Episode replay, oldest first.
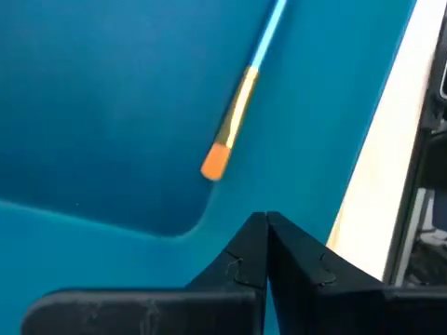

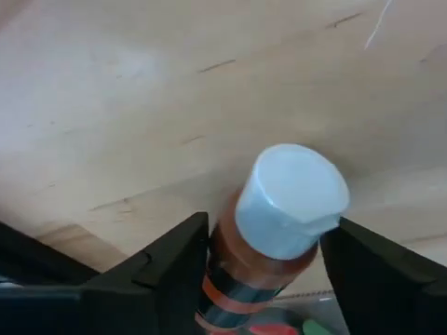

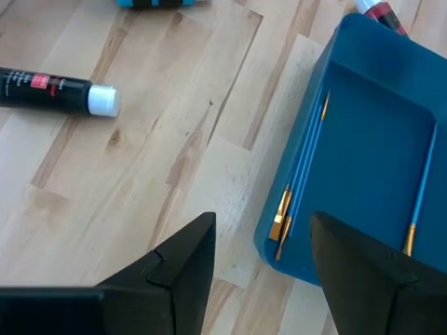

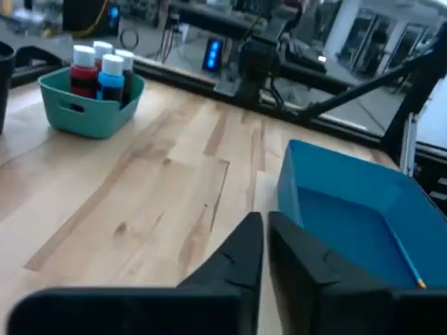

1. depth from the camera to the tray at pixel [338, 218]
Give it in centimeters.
about 40.2 centimeters
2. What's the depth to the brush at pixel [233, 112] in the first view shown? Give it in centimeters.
about 14.2 centimeters
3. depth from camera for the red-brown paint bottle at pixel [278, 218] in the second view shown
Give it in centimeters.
about 7.6 centimeters
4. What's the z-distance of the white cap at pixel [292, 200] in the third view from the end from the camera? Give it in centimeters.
about 7.6 centimeters
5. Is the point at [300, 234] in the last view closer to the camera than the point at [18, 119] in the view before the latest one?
yes
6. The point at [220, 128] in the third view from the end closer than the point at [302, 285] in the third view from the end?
yes
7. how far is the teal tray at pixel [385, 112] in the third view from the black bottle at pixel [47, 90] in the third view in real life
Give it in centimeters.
about 34.9 centimeters
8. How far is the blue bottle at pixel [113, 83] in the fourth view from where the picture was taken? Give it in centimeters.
about 42.2 centimeters
